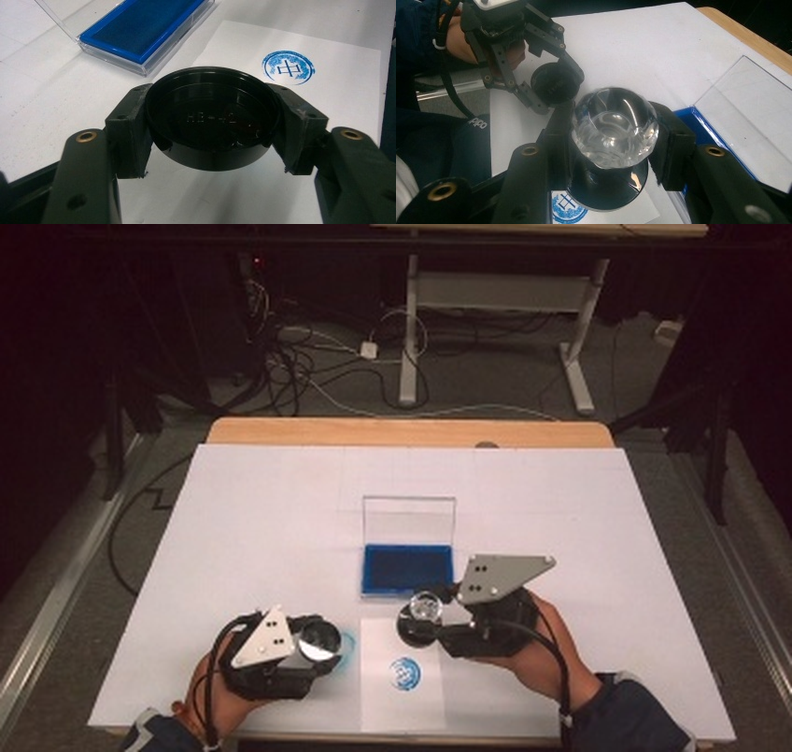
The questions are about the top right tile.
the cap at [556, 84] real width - 4.9 centimeters
